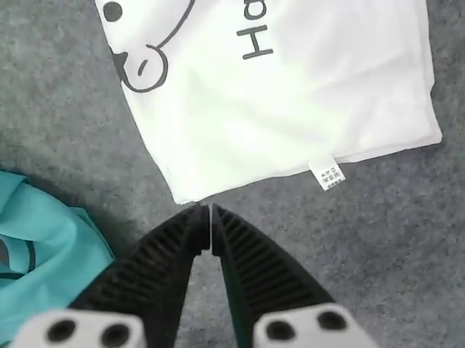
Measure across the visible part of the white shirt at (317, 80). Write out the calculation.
True size ≈ 17.3 cm
Edges: (127, 103), (432, 67)
Size in the image = √((432 - 127)² + (103 - 67)²) = 307 px
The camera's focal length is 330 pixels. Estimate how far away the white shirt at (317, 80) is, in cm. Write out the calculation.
Depth = focal length · true size / size in the image = 330 · 17.3 / 307 = 18.6 cm
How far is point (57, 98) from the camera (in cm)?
21.2
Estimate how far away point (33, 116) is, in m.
0.215
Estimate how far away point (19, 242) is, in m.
0.204
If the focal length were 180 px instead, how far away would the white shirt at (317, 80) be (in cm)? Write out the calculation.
Depth = focal length · true size / size in the image = 180 · 17.3 / 307 = 10.1 cm
